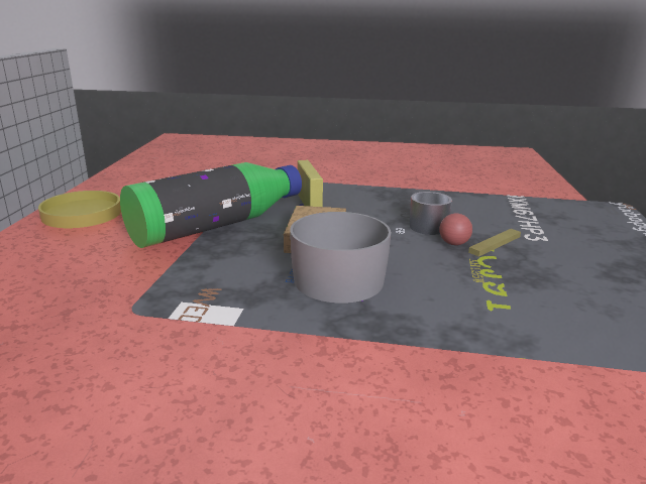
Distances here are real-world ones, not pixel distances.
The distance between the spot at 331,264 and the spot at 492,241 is 170mm.
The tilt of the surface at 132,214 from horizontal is 90 deg.
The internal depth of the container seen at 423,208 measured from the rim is 23mm.
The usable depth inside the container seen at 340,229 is 37mm.
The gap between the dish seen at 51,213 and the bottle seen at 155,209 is 44mm.
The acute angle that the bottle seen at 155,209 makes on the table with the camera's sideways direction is 41 deg.
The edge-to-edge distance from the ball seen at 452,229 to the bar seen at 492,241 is 7mm.
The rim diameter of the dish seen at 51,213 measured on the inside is 66mm.
